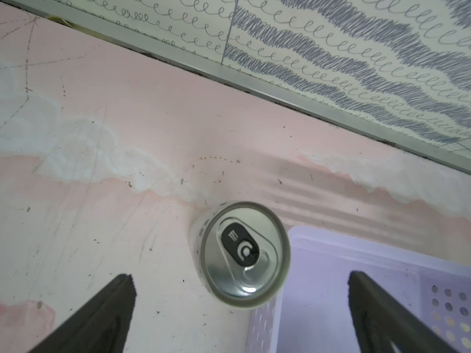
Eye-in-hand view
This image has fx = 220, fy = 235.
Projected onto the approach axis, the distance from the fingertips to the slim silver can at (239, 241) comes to 3.3cm.
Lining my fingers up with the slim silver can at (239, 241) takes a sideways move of 0.1cm to the left.
